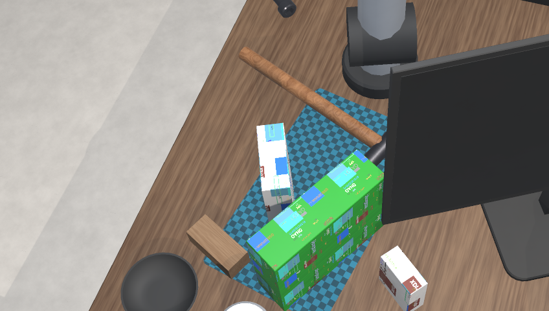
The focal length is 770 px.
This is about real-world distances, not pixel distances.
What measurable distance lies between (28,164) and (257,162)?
1032 millimetres

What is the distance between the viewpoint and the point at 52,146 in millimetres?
2079

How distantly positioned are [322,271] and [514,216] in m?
0.301

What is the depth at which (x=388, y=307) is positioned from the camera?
109.9 centimetres

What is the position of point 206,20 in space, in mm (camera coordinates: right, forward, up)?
(-199, 2253, 397)

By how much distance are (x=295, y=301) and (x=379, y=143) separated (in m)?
0.283

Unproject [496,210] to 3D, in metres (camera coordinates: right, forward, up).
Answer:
(0.333, 1.147, -0.083)

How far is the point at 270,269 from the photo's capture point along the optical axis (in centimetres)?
98.8

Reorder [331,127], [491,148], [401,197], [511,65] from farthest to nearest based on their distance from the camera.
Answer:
[331,127] → [401,197] → [491,148] → [511,65]

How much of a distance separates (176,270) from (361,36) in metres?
0.455

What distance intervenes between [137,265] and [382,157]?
41.2 cm

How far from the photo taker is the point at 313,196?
1.022 meters

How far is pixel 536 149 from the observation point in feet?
3.057

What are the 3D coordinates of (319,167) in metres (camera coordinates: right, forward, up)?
(0.072, 1.224, -0.019)

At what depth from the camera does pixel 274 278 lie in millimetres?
1009

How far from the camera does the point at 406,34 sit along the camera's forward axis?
117.9 centimetres

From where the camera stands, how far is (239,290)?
1132 millimetres

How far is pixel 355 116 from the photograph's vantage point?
126.6 cm

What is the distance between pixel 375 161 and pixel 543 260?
0.936ft

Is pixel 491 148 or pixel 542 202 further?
pixel 542 202

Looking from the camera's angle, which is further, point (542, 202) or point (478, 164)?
point (542, 202)

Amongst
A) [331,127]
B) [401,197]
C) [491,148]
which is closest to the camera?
[491,148]
